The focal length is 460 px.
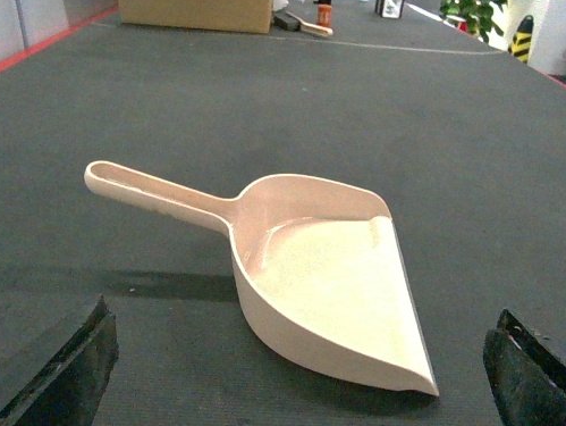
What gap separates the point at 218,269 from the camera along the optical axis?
43.0 cm

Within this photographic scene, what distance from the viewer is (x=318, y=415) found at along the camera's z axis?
12.33 inches

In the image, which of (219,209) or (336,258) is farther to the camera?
(336,258)

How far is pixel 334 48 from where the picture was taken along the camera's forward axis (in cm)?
131.2

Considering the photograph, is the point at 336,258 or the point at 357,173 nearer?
the point at 336,258

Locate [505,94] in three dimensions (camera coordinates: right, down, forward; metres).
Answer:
(0.496, -0.265, 1.024)

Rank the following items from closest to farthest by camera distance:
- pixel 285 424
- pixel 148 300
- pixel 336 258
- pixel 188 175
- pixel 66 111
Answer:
pixel 285 424, pixel 148 300, pixel 336 258, pixel 188 175, pixel 66 111

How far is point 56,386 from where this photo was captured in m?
0.076

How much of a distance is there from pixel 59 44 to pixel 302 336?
1118 millimetres

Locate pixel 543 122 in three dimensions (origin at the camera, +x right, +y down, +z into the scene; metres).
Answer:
(0.505, -0.177, 0.891)

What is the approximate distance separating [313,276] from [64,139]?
17.78 inches

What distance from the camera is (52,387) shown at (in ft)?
0.246

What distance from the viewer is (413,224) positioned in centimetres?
52.8

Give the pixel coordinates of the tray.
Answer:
(326,282)

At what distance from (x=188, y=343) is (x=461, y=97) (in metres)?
0.862

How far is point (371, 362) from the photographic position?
1.039 ft

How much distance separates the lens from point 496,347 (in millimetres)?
101

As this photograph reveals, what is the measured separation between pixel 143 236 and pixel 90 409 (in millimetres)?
389
